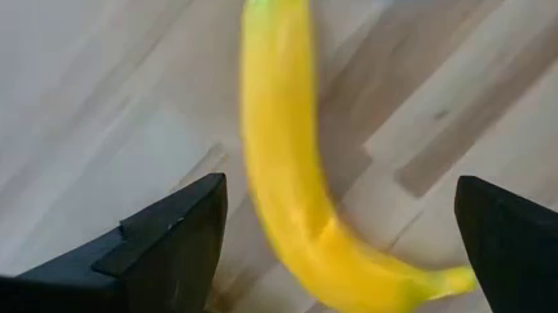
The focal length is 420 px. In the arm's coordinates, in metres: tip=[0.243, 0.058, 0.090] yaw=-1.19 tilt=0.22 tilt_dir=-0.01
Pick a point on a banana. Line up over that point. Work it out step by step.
Banana: pixel (297, 210)
Where the gripper would land: (320, 138)
Offset right in the image: about -0.011 m
Offset up in the image: about -0.031 m
Image right, in the arm's axes = (cos(yaw), sin(yaw)) = (cos(-1.19), sin(-1.19)) = (0.372, -0.928)
Image up, in the arm's axes = (-sin(yaw), cos(yaw)) = (0.928, 0.372)
Move = offset right * image right + offset up * image up = -0.011 * (0.372, -0.928) + (-0.031) * (0.928, 0.372) = (-0.033, -0.001) m
Target = tip + move = (0.243, 0.058) + (-0.033, -0.001) = (0.210, 0.057) m
Distance to move = sqrt((-0.033)^2 + (-0.001)^2) = 0.033 m
Lined up already (within 0.02 m)? 0.033 >= 0.02, so no
